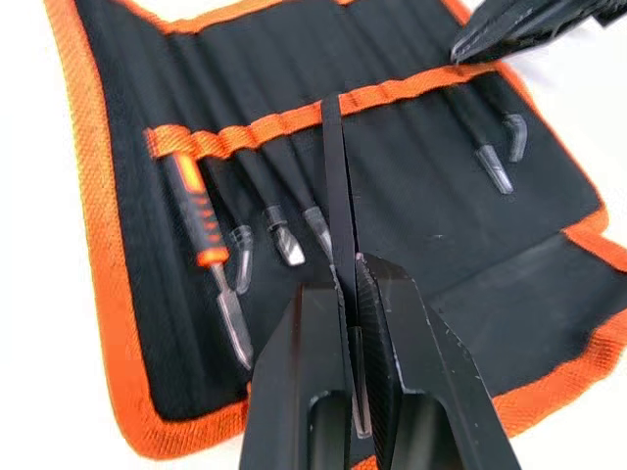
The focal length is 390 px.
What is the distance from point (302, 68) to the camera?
18.1 centimetres

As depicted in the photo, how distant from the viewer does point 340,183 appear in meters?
0.13

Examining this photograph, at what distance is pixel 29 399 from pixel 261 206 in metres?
0.10

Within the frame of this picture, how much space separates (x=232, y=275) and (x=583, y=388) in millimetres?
134

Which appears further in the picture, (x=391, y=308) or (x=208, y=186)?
(x=208, y=186)

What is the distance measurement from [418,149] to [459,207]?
0.106ft

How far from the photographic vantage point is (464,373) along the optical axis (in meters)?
0.06

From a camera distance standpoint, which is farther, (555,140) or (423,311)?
(555,140)

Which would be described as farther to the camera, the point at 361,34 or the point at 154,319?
the point at 361,34

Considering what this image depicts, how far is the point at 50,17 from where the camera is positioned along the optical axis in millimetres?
171

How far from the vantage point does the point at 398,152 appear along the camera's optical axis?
0.17 m

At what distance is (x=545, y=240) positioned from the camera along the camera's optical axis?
16.6 cm

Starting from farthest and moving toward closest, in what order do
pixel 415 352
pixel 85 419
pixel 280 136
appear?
1. pixel 280 136
2. pixel 85 419
3. pixel 415 352

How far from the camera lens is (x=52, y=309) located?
0.428 feet

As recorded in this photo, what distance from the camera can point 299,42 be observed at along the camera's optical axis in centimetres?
18.7

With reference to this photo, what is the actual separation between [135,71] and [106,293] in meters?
0.09

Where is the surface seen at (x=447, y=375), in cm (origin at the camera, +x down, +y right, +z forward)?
(2.2, 2.1, 6.0)

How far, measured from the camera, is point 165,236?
0.14 metres

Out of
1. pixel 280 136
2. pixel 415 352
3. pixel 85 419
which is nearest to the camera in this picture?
pixel 415 352

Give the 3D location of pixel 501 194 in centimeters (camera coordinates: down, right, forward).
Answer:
(-1.8, 8.5, 17.4)

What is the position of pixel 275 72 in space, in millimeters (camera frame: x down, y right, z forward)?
(-74, -17, 178)

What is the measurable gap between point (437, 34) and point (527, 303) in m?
0.15

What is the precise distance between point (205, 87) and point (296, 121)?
0.134 ft
